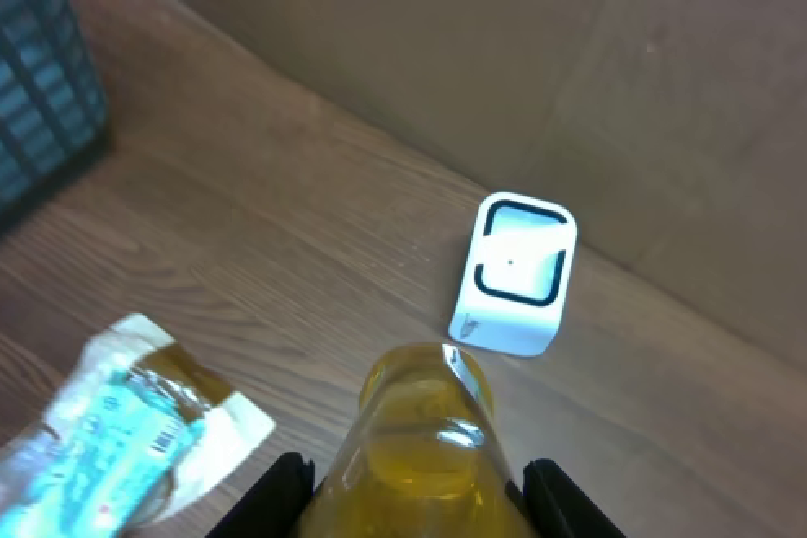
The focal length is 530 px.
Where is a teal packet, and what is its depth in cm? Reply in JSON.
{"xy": [132, 437], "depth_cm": 37.0}
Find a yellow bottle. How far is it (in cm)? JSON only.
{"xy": [411, 522], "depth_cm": 8.2}
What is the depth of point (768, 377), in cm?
51.4
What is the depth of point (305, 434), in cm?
43.0
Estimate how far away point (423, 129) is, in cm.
55.6
